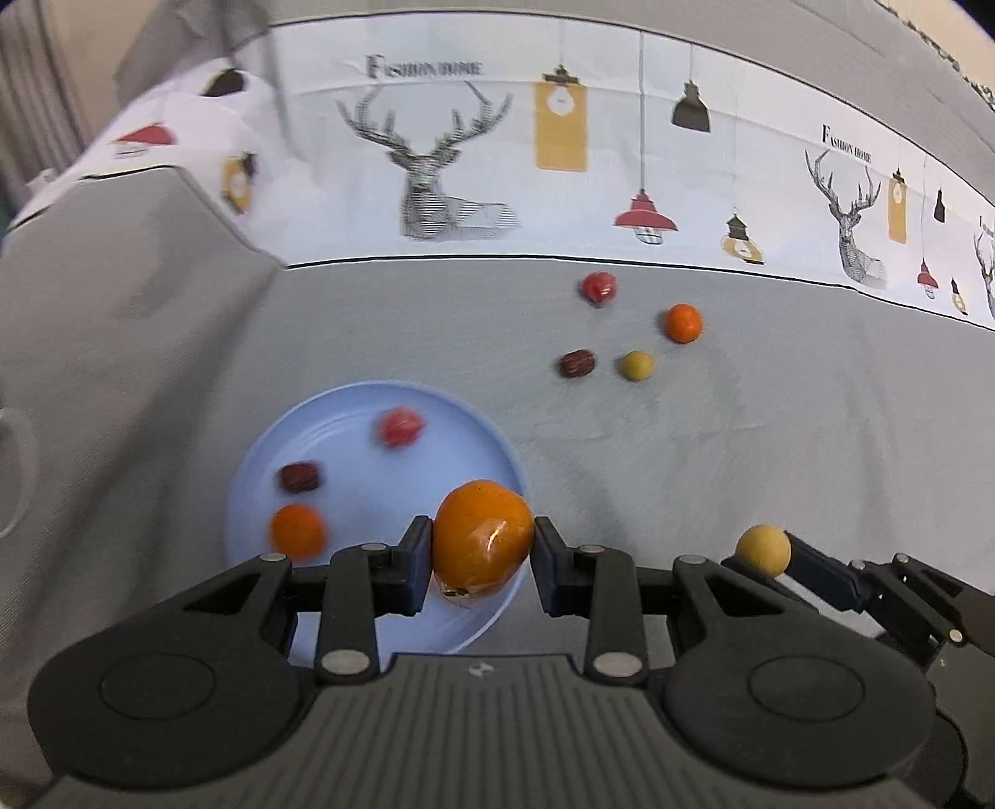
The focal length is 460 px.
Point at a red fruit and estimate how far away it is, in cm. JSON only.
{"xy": [402, 427], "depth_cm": 31.2}
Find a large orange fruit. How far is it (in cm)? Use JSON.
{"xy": [482, 540], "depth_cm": 13.1}
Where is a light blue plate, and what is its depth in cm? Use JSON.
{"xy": [349, 436], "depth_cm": 32.6}
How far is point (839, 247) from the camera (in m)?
0.510
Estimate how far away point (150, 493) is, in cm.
24.2
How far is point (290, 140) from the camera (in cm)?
42.6
